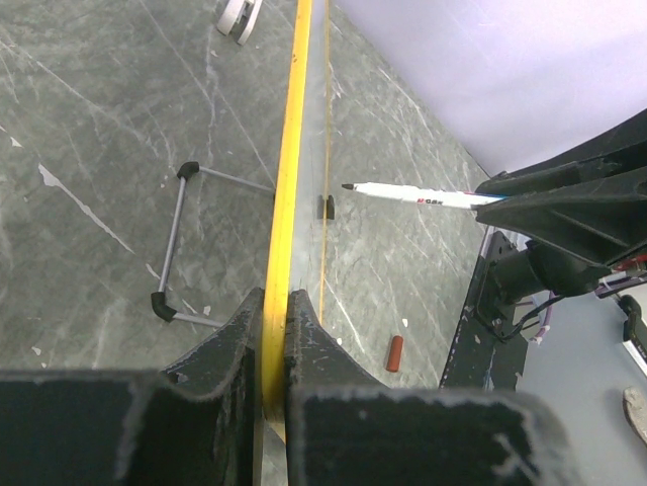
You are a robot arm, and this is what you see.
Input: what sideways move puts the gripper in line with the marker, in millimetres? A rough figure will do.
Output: 68 mm right
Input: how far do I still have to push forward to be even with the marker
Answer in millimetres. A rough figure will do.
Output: about 105 mm
